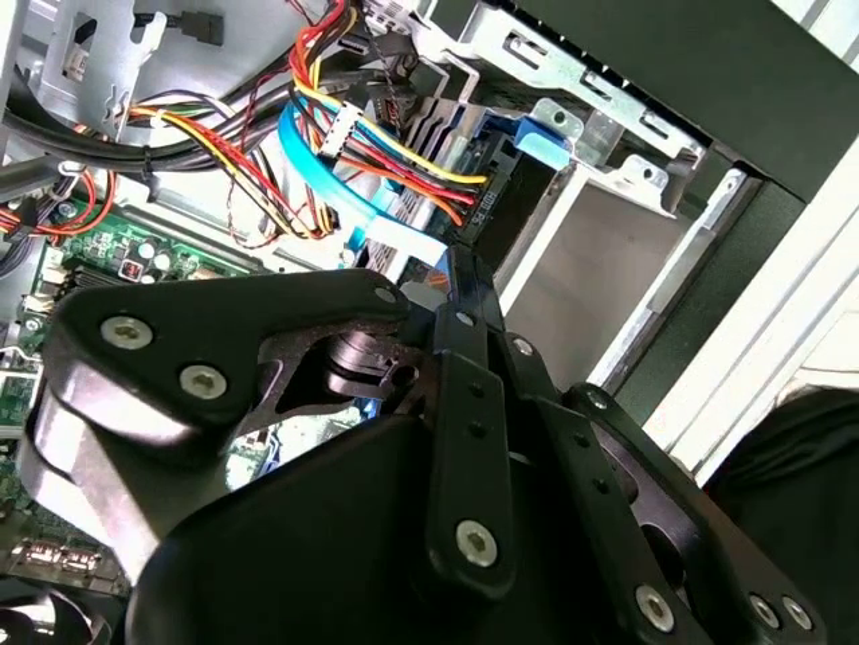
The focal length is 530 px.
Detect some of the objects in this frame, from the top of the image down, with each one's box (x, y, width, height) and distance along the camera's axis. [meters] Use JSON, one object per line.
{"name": "metal drive bracket", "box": [36, 0, 130, 138], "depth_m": 0.224}
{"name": "colored wire bundle", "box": [290, 0, 197, 226], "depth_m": 0.152}
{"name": "metal drive bracket", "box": [454, 3, 249, 156], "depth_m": 0.137}
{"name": "black cable connector", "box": [179, 12, 45, 35], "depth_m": 0.265}
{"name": "black cable", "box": [74, 13, 107, 31], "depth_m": 0.214}
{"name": "black cable", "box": [4, 70, 376, 103], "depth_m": 0.190}
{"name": "white cable connector", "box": [319, 102, 45, 57], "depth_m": 0.142}
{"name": "colored wire bundle", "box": [132, 106, 182, 132], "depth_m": 0.227}
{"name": "colored wire bundle", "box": [0, 171, 117, 65], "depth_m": 0.275}
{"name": "black cable connector", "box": [4, 198, 35, 47], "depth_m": 0.241}
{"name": "green circuit board", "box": [0, 214, 248, 213], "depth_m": 0.290}

